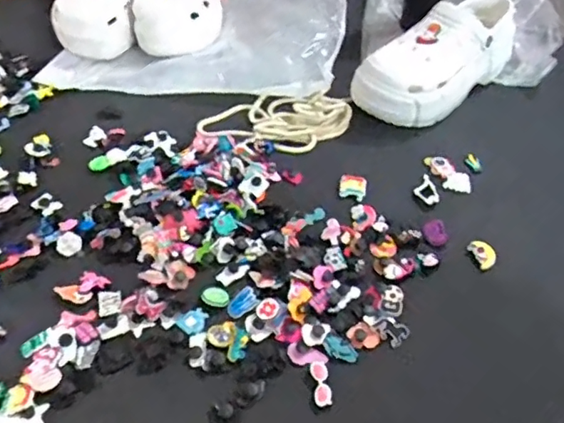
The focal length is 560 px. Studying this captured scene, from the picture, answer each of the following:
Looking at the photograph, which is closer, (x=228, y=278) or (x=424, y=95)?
(x=228, y=278)

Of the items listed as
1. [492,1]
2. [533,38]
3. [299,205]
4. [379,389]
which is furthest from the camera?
[533,38]

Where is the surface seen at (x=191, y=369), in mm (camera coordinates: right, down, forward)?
(-77, 135, 488)

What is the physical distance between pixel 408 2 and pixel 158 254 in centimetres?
54.7

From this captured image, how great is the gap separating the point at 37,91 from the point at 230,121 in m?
0.262

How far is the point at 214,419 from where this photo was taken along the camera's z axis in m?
0.459

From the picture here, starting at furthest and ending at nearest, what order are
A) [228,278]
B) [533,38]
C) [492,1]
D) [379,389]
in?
[533,38], [492,1], [228,278], [379,389]

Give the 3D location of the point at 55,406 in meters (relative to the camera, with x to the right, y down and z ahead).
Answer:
(-0.184, 0.159, 0.476)

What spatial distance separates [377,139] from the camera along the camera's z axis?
674mm

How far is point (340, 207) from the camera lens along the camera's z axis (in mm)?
606

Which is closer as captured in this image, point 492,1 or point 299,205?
point 299,205

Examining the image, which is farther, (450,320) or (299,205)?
(299,205)

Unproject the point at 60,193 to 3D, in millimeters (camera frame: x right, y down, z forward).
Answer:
(-242, -20, 636)

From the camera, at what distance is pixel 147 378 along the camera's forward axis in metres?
0.486

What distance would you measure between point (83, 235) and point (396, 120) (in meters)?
0.380

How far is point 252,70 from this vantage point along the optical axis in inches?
29.43

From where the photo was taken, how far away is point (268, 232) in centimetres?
57.7

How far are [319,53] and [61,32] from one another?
35.3 centimetres

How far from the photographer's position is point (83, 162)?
66.9 centimetres

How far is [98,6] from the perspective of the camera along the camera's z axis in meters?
0.770

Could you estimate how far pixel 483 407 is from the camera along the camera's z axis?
482 mm

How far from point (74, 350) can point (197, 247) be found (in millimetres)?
145

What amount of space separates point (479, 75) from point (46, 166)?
1.800ft
